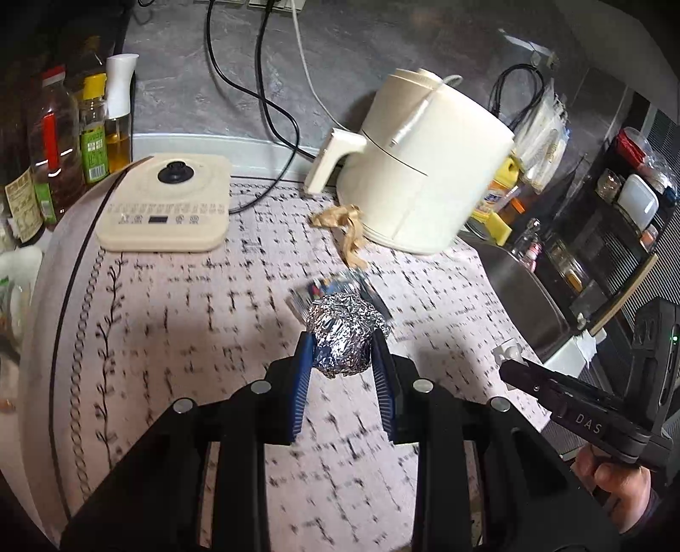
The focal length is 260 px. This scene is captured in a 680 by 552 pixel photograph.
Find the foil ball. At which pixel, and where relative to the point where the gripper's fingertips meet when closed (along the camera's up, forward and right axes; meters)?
(344, 340), offset (0.002, -0.008, 0.003)

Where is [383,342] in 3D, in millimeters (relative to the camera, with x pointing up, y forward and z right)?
(-31, 113, 20)

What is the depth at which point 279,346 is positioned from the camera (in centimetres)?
23.3

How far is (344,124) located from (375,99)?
120mm

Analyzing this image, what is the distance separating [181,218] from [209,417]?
263 mm

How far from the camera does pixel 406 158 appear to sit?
30.4cm

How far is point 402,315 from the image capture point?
31.9 centimetres

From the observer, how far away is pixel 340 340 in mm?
123

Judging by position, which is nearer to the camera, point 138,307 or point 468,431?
point 468,431

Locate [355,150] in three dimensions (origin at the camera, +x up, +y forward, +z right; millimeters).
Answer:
(179, 355, 23)

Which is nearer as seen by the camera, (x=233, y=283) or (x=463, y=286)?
(x=233, y=283)

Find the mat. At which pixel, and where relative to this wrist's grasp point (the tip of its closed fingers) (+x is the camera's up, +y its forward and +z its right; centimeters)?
[170,323], offset (-1.2, 7.3, -15.7)

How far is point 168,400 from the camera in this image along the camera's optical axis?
15.8 cm

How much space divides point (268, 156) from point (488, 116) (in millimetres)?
377

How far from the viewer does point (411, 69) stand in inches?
15.14

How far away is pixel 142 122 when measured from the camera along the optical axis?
0.304m

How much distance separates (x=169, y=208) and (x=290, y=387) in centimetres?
28.7

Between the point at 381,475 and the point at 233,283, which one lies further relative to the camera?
the point at 233,283

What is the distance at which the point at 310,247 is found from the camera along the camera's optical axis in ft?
1.136
